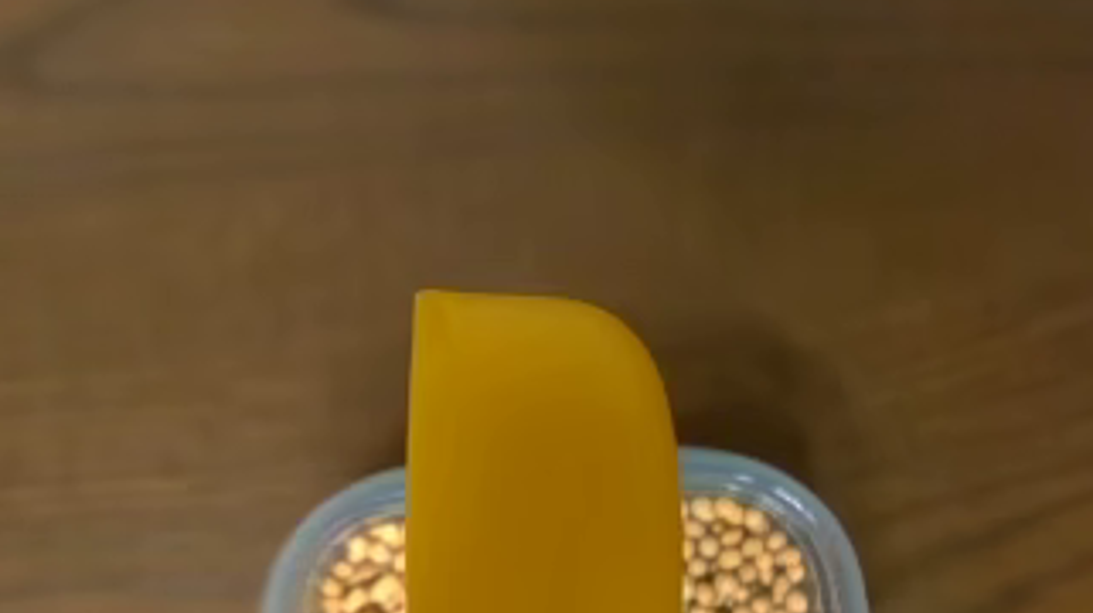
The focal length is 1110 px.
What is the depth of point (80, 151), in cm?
40.3
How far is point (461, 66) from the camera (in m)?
0.39
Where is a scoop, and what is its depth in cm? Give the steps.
Location: (546, 543)
Endpoints: (410, 561), (679, 561)
Size in pixels = 679 - 410 = 269 px
Actual size ~ 2.8 cm
Distance = focal length * actual size / size in pixels = 1110 * 2.8 / 269 = 11.6 cm
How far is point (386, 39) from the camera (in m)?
0.40
